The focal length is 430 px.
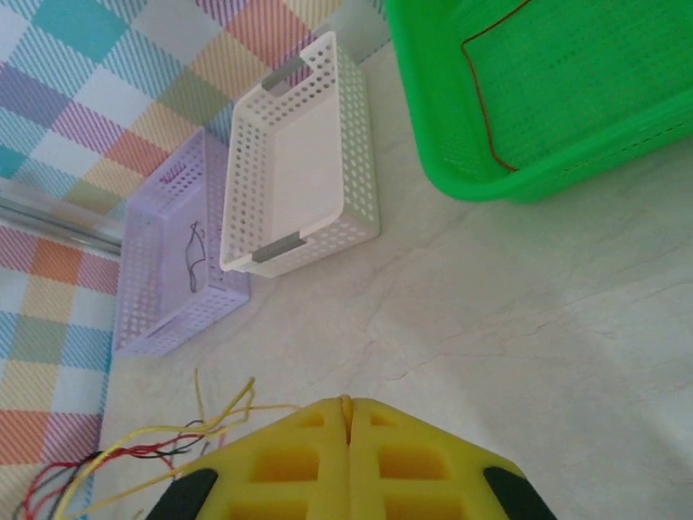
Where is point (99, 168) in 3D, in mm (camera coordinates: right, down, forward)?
(-457, -175, 795)

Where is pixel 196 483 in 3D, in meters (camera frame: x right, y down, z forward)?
(-0.021, 0.032, 0.061)

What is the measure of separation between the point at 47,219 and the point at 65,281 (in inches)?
5.33

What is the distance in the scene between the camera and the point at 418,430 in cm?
7.5

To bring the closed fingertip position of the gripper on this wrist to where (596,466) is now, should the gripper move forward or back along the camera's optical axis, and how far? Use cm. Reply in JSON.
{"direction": "forward", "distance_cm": 21.4}

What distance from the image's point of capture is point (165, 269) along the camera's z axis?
816mm

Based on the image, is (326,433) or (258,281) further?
(258,281)

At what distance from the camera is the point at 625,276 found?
0.333 metres

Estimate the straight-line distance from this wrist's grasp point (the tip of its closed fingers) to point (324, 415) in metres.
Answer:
0.012

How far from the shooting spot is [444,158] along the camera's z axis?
375mm

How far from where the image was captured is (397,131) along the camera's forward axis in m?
0.542

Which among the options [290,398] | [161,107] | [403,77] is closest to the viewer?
[403,77]

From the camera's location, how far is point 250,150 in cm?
66.1

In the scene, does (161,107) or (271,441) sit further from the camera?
(161,107)

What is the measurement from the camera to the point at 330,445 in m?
0.071

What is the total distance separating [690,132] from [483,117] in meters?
0.185

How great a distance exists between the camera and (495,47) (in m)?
0.480

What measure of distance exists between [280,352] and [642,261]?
40.2cm

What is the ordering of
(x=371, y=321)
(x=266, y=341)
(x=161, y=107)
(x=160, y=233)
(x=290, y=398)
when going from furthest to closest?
(x=160, y=233), (x=161, y=107), (x=266, y=341), (x=290, y=398), (x=371, y=321)

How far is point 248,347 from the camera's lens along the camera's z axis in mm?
595

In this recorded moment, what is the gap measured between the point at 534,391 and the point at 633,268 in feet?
0.411

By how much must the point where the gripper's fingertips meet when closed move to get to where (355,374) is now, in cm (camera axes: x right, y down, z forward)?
(1.4, 8.9, 37.4)

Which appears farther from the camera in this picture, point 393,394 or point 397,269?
point 397,269

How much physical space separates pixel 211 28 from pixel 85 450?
78.0 centimetres

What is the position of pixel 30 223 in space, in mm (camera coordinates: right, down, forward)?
(-642, -78, 871)

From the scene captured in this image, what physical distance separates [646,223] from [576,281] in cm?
6.8

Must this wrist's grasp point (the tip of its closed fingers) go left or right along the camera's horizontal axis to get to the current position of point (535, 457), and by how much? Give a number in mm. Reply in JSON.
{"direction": "right", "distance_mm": 152}
